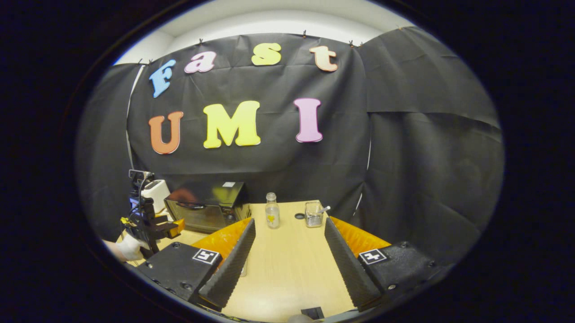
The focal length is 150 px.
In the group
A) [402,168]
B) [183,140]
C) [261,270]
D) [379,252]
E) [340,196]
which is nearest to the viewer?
[379,252]

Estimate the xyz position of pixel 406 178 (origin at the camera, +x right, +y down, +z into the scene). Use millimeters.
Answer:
(642, 81, 577)

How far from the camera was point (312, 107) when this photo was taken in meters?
0.798

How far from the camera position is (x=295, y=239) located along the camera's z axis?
52.7cm

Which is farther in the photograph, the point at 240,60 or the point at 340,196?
the point at 340,196

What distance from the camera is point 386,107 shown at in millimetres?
646

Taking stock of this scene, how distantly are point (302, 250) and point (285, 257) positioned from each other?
73 mm

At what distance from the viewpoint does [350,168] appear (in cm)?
92.0

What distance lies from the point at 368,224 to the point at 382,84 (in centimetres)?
111.4

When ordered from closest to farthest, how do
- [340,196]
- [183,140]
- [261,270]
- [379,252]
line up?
1. [379,252]
2. [261,270]
3. [183,140]
4. [340,196]

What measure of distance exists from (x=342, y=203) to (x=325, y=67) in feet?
3.670

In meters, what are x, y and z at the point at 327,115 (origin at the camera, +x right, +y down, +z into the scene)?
(0.244, -0.344, 0.816)

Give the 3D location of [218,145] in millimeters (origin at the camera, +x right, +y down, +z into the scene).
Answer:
(-421, -138, 796)

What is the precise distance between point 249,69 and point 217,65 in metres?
0.249

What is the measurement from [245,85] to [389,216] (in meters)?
1.295

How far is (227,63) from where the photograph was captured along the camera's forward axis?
2.134 feet

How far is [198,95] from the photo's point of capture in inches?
26.70

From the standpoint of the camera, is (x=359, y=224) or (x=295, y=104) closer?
(x=295, y=104)

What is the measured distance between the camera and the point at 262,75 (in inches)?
28.16

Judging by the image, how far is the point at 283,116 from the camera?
80.3cm

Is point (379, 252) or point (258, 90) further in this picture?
point (258, 90)

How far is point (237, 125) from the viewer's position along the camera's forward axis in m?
0.791

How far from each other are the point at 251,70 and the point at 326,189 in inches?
40.68
